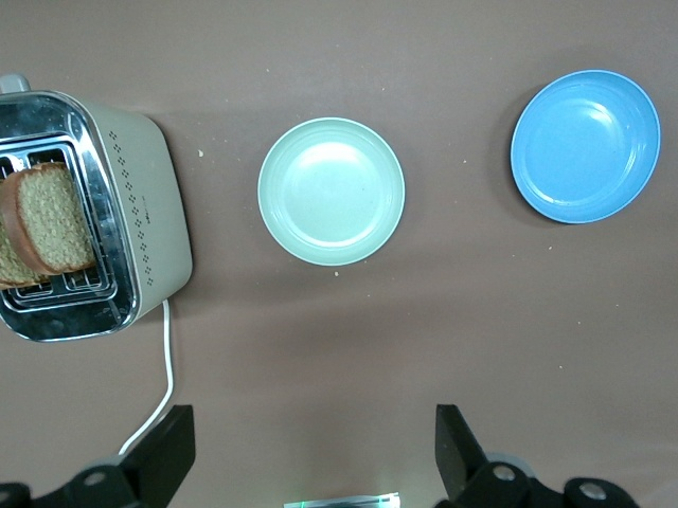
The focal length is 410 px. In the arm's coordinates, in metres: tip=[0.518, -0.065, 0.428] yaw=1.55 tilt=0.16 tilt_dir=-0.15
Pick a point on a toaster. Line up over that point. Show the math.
Toaster: at (113, 152)
Spot straight below the gripper: (341, 229)
Offset right in the image ≈ -0.225 m
Offset up in the image ≈ 0.108 m
Image right, in the arm's axes = (cos(yaw), sin(yaw)) = (cos(1.55), sin(1.55)) = (0.021, 1.000)
Image up, in the arm's axes = (-sin(yaw), cos(yaw)) = (-1.000, 0.021)
Move = offset right × image right + offset up × image up = -0.225 × (0.021, 1.000) + 0.108 × (-1.000, 0.021) = (-0.113, -0.223) m
Target = tip + move = (0.518, -0.065) + (-0.113, -0.223) = (0.405, -0.288) m
Distance to move = √((-0.113)² + (-0.223)²) = 0.250 m
Lined up already (within 0.02 m)? 0.250 ≥ 0.02, so no
